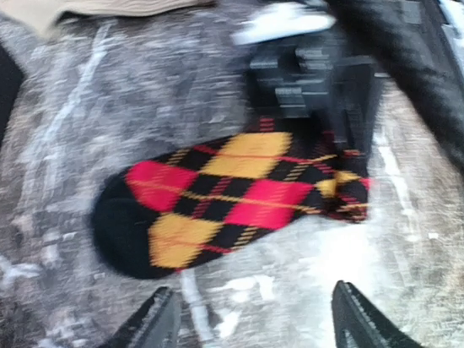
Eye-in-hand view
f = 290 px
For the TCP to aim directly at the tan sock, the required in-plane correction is 25.1 cm left and 14.2 cm up.
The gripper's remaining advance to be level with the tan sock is 22.2 cm.
